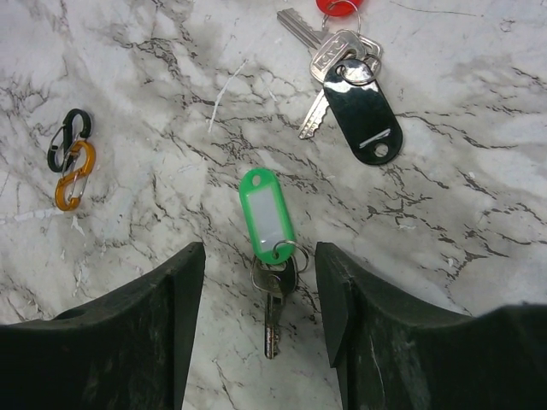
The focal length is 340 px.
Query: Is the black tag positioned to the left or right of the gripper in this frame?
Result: right
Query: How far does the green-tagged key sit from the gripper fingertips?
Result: 30 mm
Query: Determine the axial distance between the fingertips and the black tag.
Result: 42 mm
